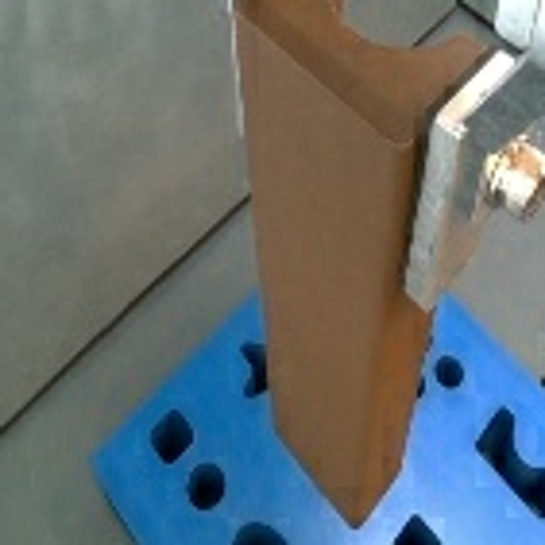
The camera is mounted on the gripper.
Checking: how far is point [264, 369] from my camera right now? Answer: around 16.0 inches
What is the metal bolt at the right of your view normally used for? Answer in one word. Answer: Fastening
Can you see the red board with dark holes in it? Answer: The board with dark holes is blue, not red.
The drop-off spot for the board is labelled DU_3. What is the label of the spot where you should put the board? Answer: DU_3
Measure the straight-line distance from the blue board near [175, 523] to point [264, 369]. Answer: around 4.0 inches
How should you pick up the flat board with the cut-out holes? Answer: By its edges, keeping it level
